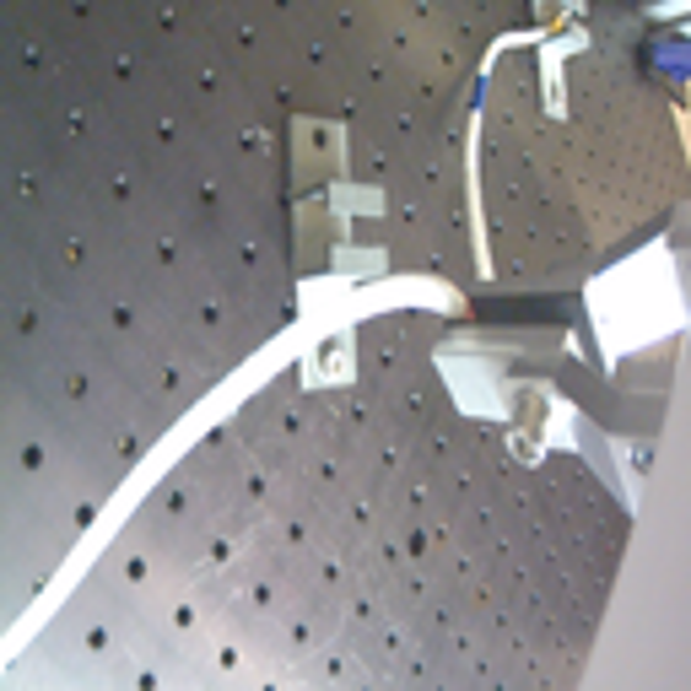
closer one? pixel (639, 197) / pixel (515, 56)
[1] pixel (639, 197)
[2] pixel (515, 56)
[2] pixel (515, 56)
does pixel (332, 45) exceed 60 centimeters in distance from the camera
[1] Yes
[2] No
[2] No
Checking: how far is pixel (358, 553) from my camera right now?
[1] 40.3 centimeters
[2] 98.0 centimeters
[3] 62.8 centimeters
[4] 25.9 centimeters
[4] 25.9 centimeters
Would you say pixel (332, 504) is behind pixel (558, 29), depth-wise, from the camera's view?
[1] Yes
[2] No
[2] No
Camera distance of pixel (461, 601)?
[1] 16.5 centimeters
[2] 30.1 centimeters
[2] 30.1 centimeters
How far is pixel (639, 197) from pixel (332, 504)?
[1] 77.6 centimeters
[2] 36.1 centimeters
[2] 36.1 centimeters
